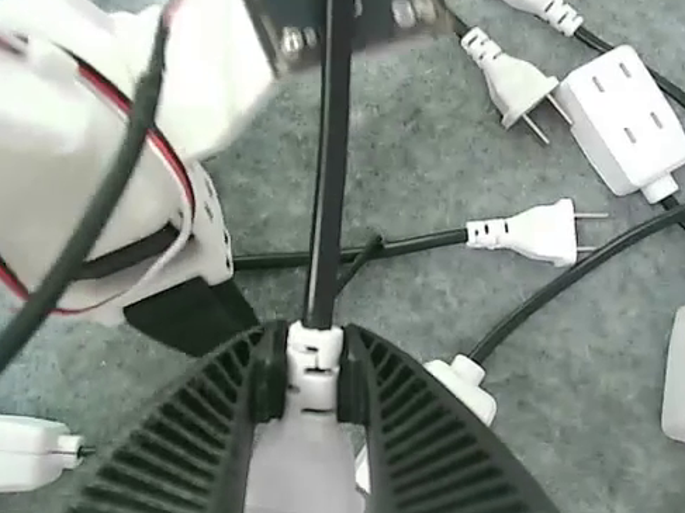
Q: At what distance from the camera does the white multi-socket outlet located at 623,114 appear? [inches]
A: 9.1in
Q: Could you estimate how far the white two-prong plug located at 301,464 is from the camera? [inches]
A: 5.0in
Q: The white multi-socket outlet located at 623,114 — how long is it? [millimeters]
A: 58mm
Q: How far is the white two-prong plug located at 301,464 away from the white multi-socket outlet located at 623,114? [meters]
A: 0.174m
